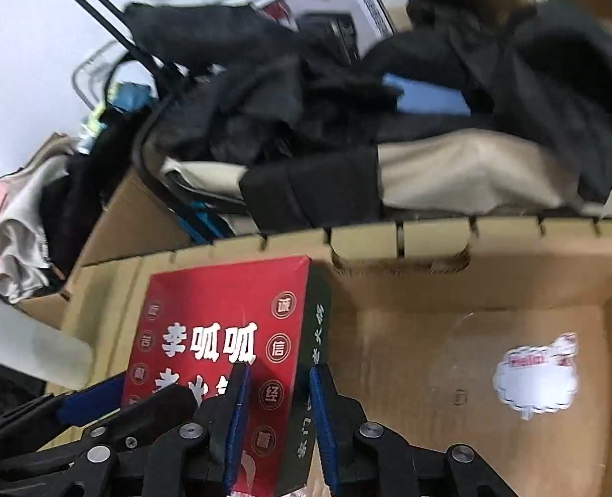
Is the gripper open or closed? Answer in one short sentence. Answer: The gripper is open, with a gap between its fingers.
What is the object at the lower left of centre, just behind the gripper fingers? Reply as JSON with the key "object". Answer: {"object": "red box with white Chinese characters"}
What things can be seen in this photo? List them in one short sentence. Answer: There is a red box with a dark side, a cardboard box, a pile of dark and beige fabric, a white speech-bubble-shaped sticker and a black gripper.
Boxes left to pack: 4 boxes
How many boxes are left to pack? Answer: 4 boxes
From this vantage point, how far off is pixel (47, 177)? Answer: approximately 0.415 m
